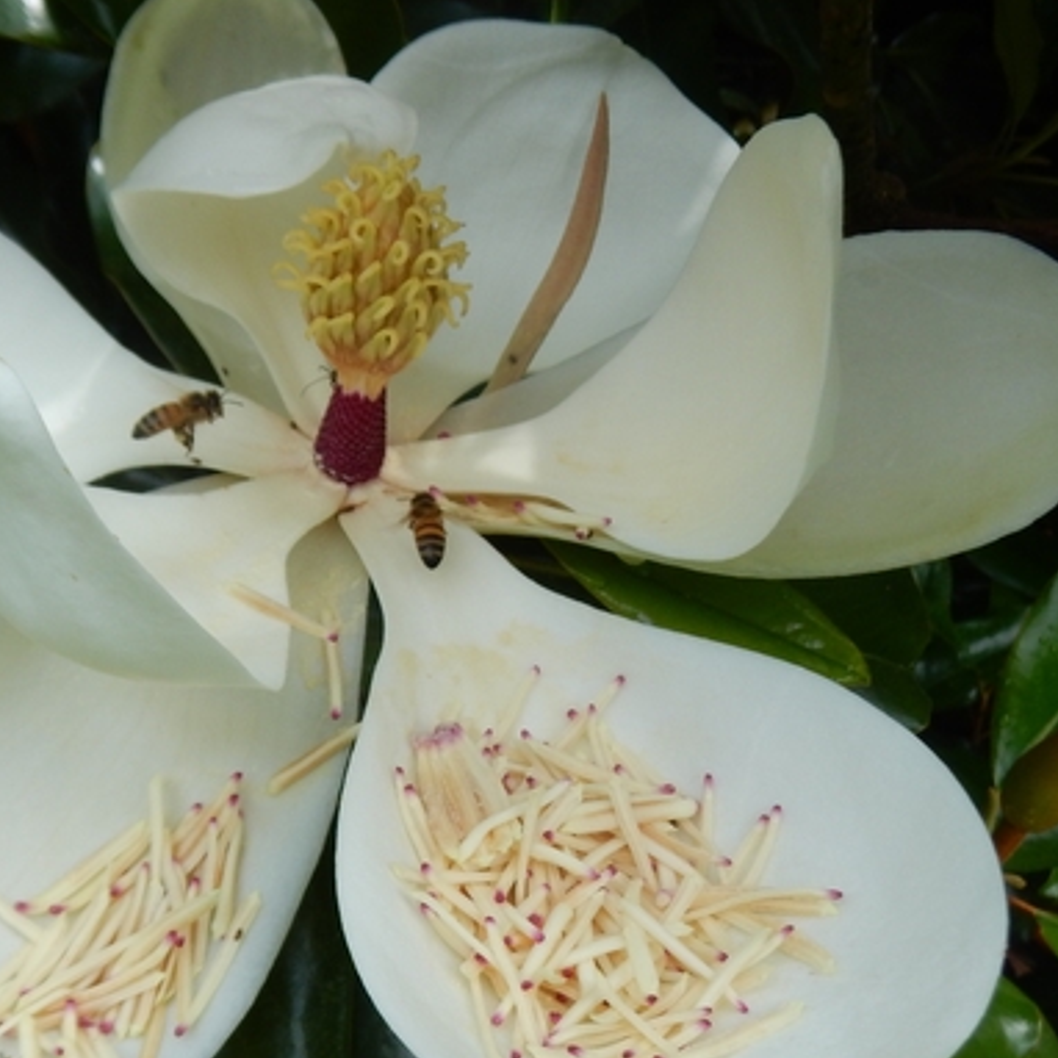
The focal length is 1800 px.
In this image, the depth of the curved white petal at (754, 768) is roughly 25cm.
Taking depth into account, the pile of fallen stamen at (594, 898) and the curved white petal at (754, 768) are 3cm apart.
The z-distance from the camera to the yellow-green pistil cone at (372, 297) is 28cm.
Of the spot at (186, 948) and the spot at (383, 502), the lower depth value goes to the spot at (186, 948).
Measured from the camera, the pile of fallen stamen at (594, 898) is 24cm away.
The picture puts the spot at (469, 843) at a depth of 24cm.
